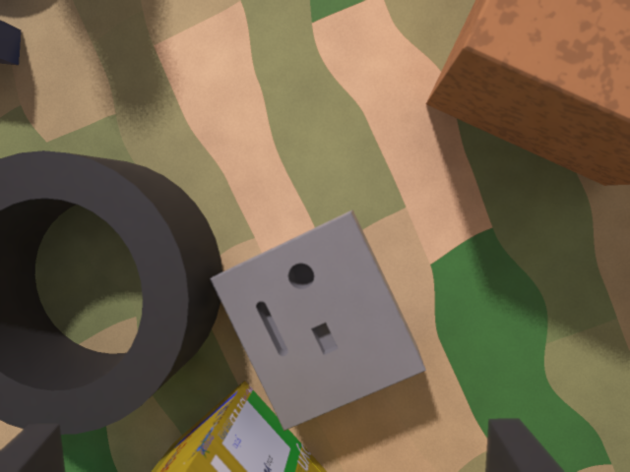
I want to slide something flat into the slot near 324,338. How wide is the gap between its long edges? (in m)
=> approximately 0.007 metres
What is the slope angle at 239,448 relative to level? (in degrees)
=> approximately 90 deg
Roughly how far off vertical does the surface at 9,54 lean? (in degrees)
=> approximately 0 deg
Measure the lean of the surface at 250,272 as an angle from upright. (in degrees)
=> approximately 90 deg
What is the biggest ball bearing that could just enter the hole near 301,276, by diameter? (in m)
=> approximately 0.010 metres
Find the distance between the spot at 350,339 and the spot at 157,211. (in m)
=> approximately 0.090 metres
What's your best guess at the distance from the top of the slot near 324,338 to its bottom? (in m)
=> approximately 0.006 metres
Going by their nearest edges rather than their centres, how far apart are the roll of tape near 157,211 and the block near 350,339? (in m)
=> approximately 0.005 metres
